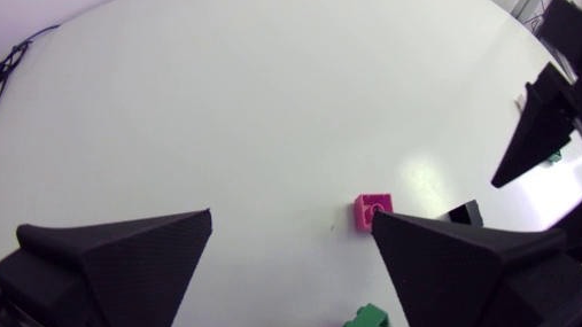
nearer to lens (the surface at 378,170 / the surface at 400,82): the surface at 378,170
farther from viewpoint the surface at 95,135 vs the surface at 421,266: the surface at 95,135
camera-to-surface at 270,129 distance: 28 cm
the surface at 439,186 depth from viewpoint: 26 cm
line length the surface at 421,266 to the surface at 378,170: 20 cm
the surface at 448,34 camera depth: 41 cm
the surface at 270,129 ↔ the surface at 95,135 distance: 22 cm
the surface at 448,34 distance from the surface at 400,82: 24 cm
